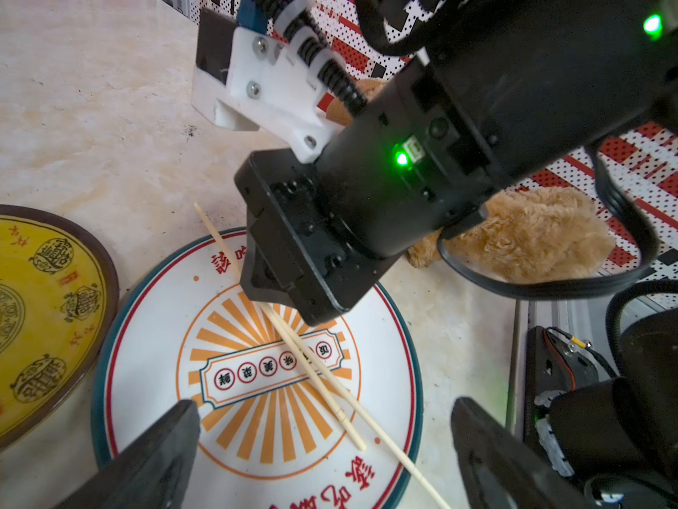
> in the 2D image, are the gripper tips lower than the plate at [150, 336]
yes
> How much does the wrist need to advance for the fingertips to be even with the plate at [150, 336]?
7.1 centimetres
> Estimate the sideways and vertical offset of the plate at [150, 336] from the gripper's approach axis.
left: 10.5 centimetres, then down: 3.3 centimetres
